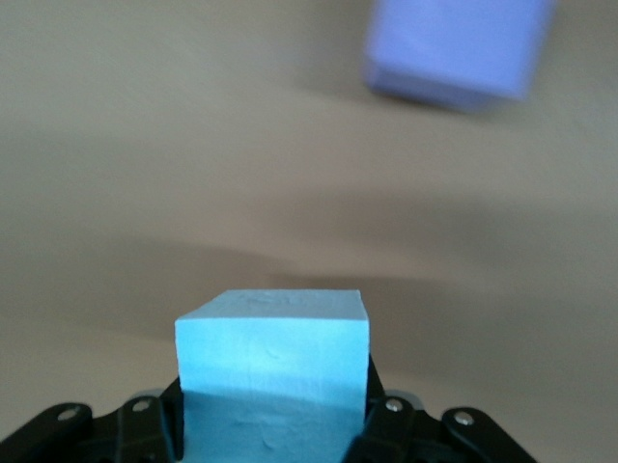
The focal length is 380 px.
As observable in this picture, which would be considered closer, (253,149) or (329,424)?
(329,424)

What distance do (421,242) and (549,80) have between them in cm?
10.9

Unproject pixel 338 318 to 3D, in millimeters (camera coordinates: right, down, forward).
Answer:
(8, 27, 116)

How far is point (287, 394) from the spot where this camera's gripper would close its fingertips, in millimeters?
47

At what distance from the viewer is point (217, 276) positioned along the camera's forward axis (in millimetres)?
231

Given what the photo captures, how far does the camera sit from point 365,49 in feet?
0.643

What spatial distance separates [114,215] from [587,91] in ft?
0.904

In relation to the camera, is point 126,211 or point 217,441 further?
point 126,211

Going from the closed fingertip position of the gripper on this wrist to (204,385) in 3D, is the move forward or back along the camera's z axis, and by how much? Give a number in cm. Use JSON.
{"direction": "back", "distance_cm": 4.5}

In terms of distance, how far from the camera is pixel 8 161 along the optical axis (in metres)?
0.220

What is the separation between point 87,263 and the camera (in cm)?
23.3

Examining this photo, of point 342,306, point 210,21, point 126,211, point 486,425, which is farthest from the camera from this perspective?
point 126,211

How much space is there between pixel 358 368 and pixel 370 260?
0.372ft

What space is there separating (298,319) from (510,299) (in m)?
0.167

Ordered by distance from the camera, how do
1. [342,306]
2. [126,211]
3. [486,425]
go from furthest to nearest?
[126,211] > [342,306] > [486,425]

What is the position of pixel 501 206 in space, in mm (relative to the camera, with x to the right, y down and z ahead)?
(109, -15, 213)

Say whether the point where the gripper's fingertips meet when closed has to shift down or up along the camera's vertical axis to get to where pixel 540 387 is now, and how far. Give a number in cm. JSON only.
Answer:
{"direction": "down", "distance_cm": 4.0}

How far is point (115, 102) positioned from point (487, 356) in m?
0.270

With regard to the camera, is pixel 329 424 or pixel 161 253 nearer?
pixel 329 424

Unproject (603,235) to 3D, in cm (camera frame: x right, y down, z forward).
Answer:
(16.9, 0.2, 21.4)

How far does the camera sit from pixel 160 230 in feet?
0.740

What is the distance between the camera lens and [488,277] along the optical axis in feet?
0.732

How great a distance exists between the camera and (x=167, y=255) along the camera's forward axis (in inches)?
9.02

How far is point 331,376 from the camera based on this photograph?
116 millimetres

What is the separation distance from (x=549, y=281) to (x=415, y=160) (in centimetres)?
11.0

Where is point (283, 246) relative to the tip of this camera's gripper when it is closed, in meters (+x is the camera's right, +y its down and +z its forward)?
(-0.006, -0.052, 0.061)

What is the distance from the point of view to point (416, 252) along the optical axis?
222 millimetres
